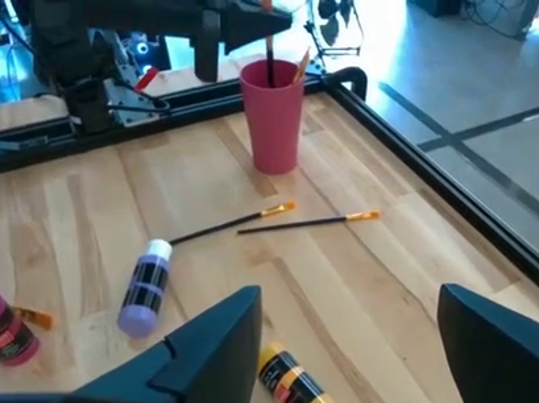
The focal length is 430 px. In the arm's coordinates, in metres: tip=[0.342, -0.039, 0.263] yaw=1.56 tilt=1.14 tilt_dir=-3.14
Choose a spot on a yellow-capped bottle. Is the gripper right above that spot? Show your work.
Yellow-capped bottle: pixel (301, 393)
Spot straight below the gripper: below the image
Error right in the image ~ -0.031 m
Error up in the image ~ 0.087 m
Image right, in the arm's axes = (cos(yaw), sin(yaw)) = (cos(1.56), sin(1.56)) = (0.011, 1.000)
Image up, in the arm's axes = (-sin(yaw), cos(yaw)) = (-1.000, 0.011)
Move = error right * image right + error up * image up = -0.031 * (0.011, 1.000) + 0.087 * (-1.000, 0.011) = (-0.087, -0.030) m
Target = tip + move = (0.342, -0.039) + (-0.087, -0.030) = (0.255, -0.069) m
Length of the move = sqrt((-0.087)**2 + (-0.030)**2) = 0.092 m
Lined up (within 0.02 m)? 0.092 >= 0.02, so no
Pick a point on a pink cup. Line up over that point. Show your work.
Pink cup: pixel (272, 115)
Spot straight below the gripper: below the image
Error right in the image ~ -0.072 m
Error up in the image ~ 0.392 m
Image right, in the arm's axes = (cos(yaw), sin(yaw)) = (cos(1.56), sin(1.56)) = (0.011, 1.000)
Image up, in the arm's axes = (-sin(yaw), cos(yaw)) = (-1.000, 0.011)
Move = error right * image right + error up * image up = -0.072 * (0.011, 1.000) + 0.392 * (-1.000, 0.011) = (-0.393, -0.068) m
Target = tip + move = (0.342, -0.039) + (-0.393, -0.068) = (-0.051, -0.107) m
Length of the move = sqrt((-0.393)**2 + (-0.068)**2) = 0.399 m
Already lined up (within 0.02 m)? 0.399 >= 0.02, so no
